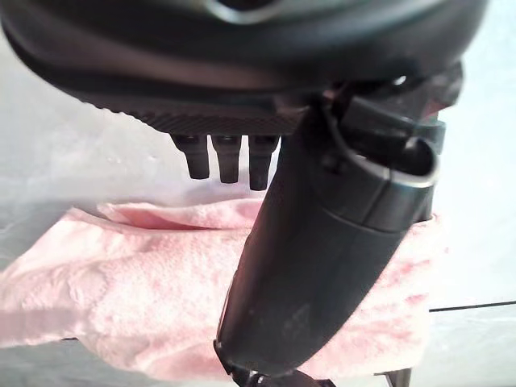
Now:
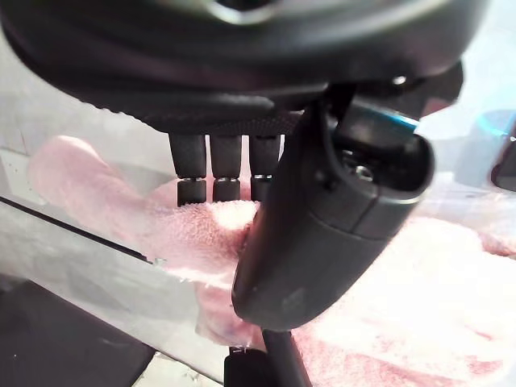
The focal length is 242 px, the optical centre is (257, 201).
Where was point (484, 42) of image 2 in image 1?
on the gripper
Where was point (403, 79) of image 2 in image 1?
on the gripper
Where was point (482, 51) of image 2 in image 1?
on the gripper
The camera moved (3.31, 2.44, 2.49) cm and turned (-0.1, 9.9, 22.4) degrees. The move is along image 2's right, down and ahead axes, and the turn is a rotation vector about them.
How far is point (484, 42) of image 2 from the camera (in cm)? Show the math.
Match in image 1: it moves with the camera, so can't triangulate
Estimated depth ≈ 4.4 cm
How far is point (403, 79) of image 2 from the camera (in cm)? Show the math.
Match in image 1: it moves with the camera, so can't triangulate
Estimated depth ≈ 4.8 cm
